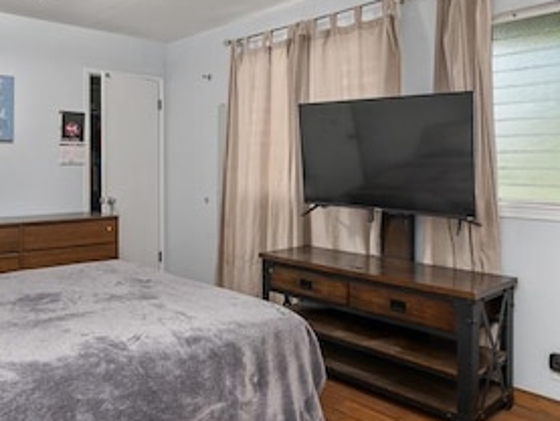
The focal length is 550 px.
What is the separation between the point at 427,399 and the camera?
2.87 metres

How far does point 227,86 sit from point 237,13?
0.63 metres

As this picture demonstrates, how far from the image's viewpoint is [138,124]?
5192 mm

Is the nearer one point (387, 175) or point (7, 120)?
point (387, 175)

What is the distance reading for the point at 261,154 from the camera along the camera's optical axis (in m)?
4.29

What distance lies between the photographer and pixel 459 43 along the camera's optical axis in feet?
9.96

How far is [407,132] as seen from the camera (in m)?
3.08

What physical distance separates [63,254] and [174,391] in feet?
9.22

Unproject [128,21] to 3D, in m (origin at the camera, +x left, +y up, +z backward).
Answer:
(1.29, 1.61, -4.56)

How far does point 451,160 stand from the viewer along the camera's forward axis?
2892 mm

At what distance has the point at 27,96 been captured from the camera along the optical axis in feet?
14.7

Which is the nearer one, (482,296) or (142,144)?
(482,296)

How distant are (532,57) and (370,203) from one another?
3.86ft

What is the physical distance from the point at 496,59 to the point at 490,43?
19cm

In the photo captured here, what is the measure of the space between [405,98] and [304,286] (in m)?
1.27

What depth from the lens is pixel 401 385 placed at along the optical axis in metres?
3.04

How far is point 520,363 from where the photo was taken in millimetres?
3093

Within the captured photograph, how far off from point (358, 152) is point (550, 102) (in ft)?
3.46

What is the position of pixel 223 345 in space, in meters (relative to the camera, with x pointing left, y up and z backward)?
(0.20, -0.46, -1.95)

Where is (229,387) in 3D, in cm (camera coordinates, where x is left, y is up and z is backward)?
(18, -59, -192)

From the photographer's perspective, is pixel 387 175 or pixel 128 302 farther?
pixel 387 175

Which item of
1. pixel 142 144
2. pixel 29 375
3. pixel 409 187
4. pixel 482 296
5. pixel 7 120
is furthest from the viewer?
pixel 142 144

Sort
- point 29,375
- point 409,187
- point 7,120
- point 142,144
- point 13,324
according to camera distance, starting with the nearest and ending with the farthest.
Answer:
1. point 29,375
2. point 13,324
3. point 409,187
4. point 7,120
5. point 142,144
